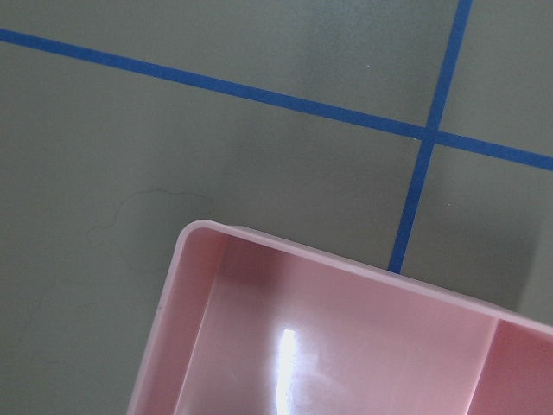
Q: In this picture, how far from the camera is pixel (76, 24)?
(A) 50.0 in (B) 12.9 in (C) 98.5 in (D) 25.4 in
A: (B)
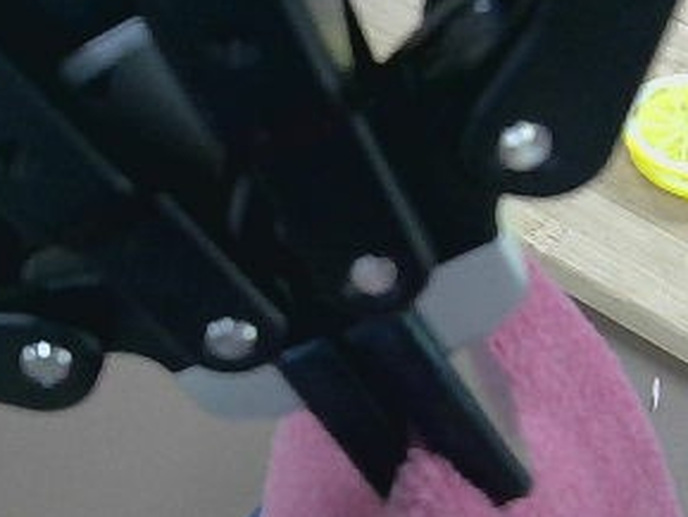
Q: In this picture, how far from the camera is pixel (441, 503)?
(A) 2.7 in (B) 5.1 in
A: (B)
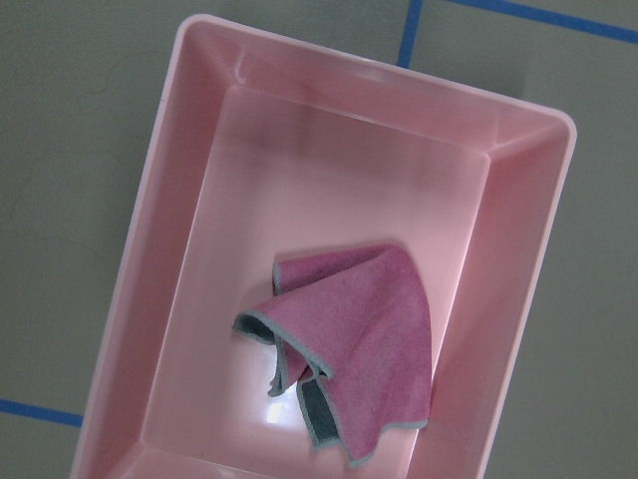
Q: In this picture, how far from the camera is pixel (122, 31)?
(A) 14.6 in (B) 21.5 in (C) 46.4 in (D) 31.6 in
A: (A)
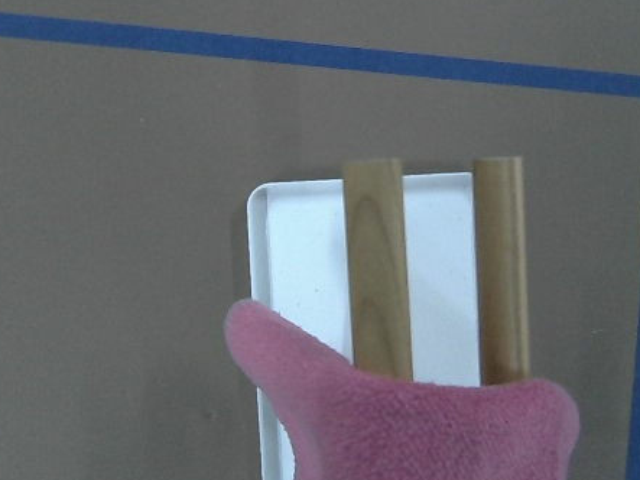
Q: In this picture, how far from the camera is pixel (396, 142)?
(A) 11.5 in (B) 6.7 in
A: (A)
